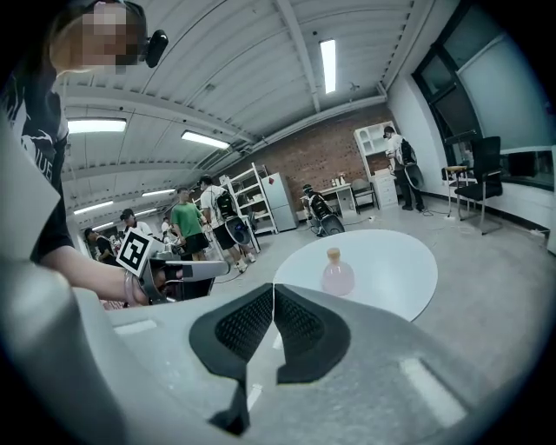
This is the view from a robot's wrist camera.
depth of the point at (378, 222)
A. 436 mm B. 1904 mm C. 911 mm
B. 1904 mm
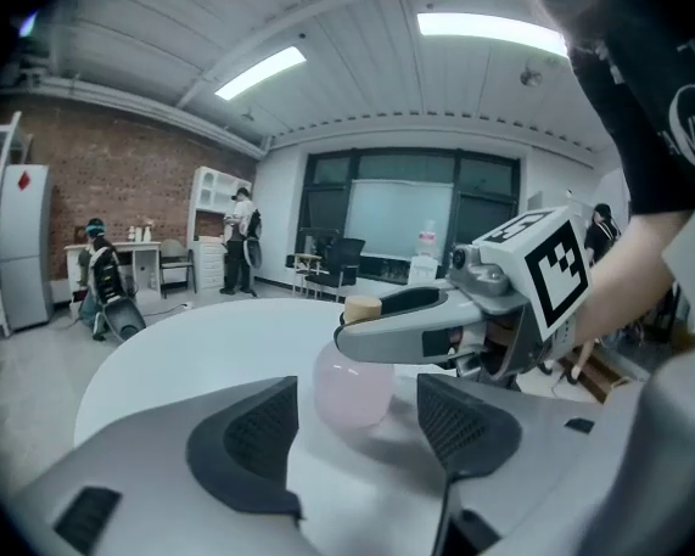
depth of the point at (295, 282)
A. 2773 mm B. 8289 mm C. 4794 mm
A. 2773 mm
